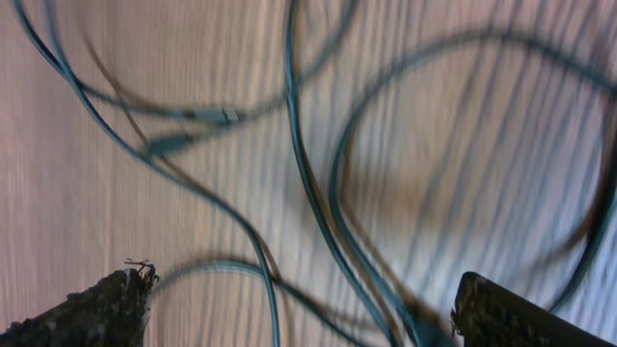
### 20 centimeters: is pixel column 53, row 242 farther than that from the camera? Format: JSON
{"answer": true}

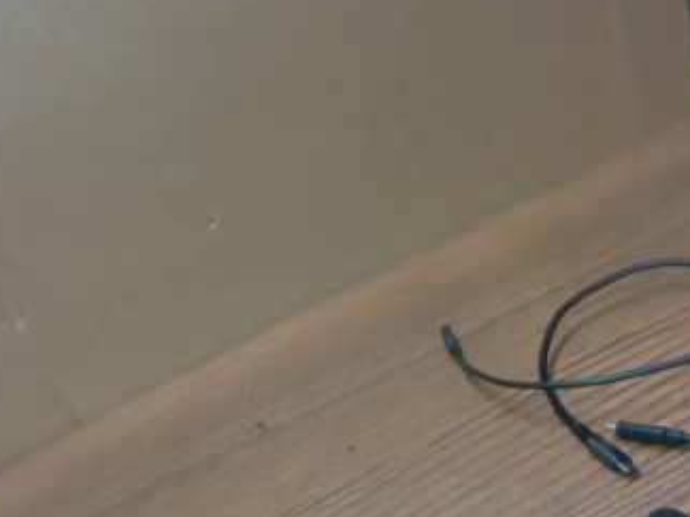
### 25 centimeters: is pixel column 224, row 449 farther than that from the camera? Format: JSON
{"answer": true}

